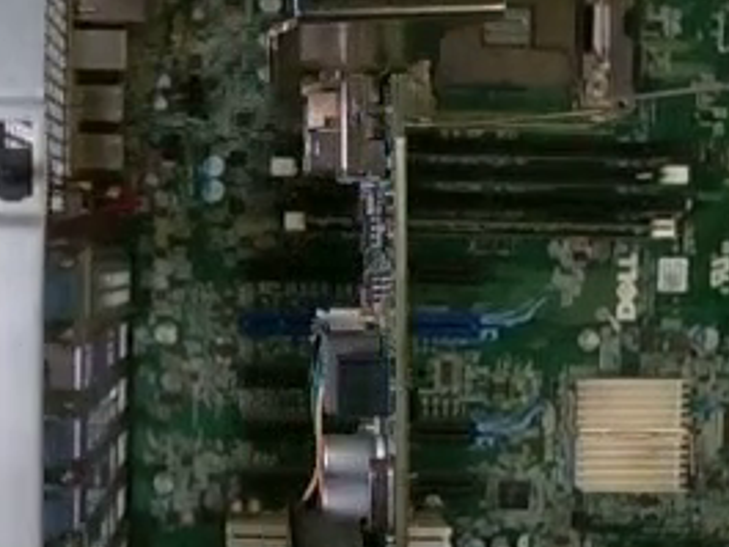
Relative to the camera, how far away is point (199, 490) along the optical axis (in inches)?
16.43

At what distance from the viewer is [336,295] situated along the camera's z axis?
419mm

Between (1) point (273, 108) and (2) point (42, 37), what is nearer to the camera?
(2) point (42, 37)

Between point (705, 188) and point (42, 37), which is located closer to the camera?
point (42, 37)

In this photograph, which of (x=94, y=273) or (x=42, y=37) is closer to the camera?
(x=42, y=37)

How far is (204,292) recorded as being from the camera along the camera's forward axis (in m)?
0.416

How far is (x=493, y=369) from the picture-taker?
428 mm

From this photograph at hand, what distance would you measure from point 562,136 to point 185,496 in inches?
7.95

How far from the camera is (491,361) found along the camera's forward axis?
428mm

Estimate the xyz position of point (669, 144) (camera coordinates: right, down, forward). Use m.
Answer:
(0.117, -0.050, 0.432)

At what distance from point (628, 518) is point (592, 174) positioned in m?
0.136

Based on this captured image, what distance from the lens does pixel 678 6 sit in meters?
0.431

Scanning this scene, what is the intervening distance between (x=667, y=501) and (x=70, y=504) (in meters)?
0.244

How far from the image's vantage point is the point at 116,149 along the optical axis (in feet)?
1.299

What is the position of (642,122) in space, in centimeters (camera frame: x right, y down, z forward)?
(10.6, -5.8, 43.1)

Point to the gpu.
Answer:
(356, 419)

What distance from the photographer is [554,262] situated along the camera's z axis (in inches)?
16.89

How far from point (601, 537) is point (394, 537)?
31.6 centimetres
